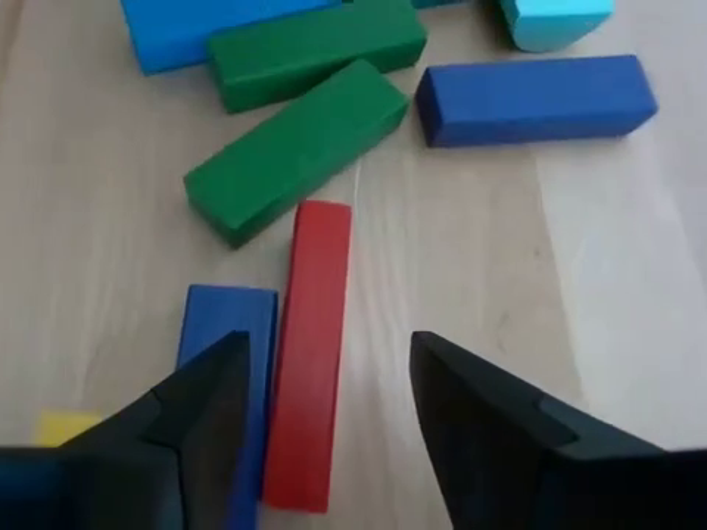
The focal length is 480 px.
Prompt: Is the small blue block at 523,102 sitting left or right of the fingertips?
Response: Right, as far as I can tell.

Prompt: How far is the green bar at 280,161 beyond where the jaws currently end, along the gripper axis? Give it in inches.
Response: Around 2.1 inches to go.

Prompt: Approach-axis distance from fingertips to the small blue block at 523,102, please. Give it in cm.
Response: That'd be 7.0 centimetres.

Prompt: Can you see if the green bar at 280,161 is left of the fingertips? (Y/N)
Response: Y.

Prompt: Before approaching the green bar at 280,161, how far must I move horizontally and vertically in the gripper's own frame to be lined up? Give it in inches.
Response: Shift 0.5 inches left and 1.4 inches up.

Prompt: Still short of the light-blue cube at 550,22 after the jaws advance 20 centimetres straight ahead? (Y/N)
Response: N.

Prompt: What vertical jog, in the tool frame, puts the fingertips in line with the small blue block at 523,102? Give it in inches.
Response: The gripper should go 2.1 inches up.

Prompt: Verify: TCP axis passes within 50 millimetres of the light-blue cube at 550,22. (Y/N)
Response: N.

